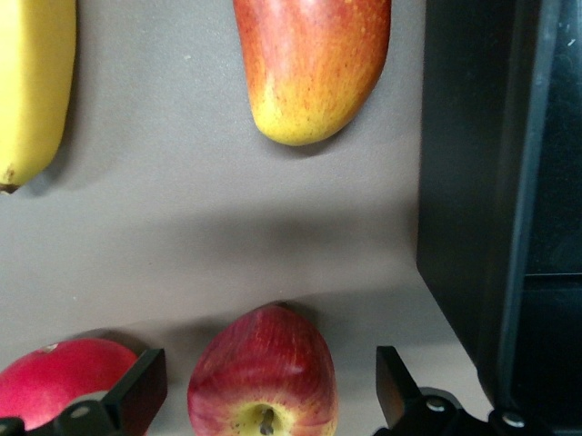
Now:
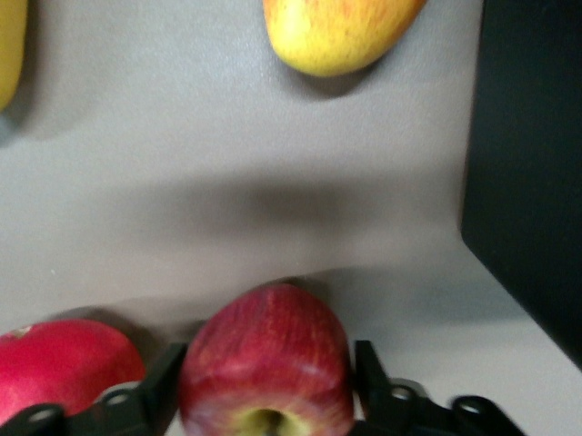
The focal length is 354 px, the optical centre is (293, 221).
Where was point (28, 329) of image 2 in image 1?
[55, 346]
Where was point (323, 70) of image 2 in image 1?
[294, 142]
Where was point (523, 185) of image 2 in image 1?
[448, 229]
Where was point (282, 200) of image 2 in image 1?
[267, 238]
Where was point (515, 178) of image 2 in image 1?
[444, 223]
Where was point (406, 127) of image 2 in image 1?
[368, 179]
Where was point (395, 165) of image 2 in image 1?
[359, 209]
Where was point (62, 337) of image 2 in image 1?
[84, 352]
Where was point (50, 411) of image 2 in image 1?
on the gripper
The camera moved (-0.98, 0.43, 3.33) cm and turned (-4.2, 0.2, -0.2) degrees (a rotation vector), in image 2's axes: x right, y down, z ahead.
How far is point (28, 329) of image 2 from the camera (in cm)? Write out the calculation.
Same point in image 1: (55, 346)
Lens distortion: small
With the camera's turn undone = (55, 346) rotated by (4.2, -0.2, 0.2) degrees = (58, 317)
Parallax in x = 58 - 28 = 30 px
Pixels from centre = 58 - 293 = -235 px
Depth = (focal length · move right - pixels from centre · move ahead) / parallax = (354 · (-0.98) - (-235) · 3.33) / 30 = (-346.92 - (-782.55)) / 30 = 435.63 / 30 = 14.5 cm
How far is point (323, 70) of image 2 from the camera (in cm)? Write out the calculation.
Same point in image 1: (294, 142)
Lens distortion: small
With the camera's turn undone = (294, 142) rotated by (4.2, -0.2, 0.2) degrees = (293, 114)
Parallax in y = 114 - 70 = 44 px
Pixels from centre = 114 - 221 = -107 px
Depth = (focal length · move down - pixels from centre · move ahead) / parallax = (354 · 0.43 - (-107) · 3.33) / 44 = (152.22 - (-356.31)) / 44 = 508.53 / 44 = 11.6 cm
